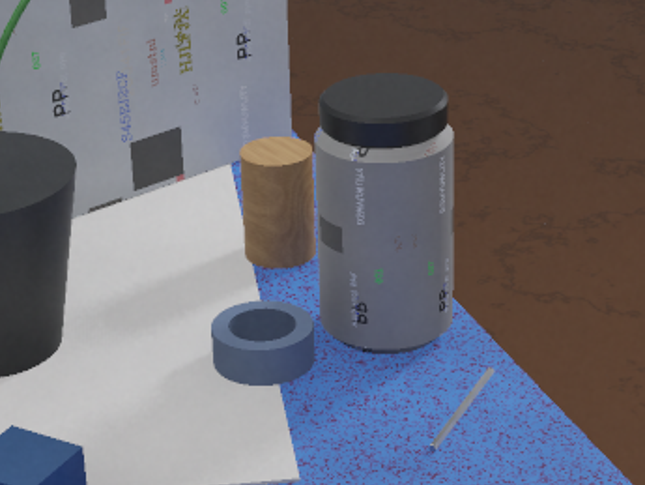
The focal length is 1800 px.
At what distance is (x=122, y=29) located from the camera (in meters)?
0.979

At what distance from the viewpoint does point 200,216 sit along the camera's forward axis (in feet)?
3.277

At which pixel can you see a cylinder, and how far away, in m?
(277, 203), 0.922 m

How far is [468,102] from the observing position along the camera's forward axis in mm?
2804

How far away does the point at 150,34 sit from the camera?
992 mm

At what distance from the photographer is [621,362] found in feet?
6.843

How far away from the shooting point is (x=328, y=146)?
32.43 inches

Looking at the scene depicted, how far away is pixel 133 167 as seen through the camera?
101.5 centimetres
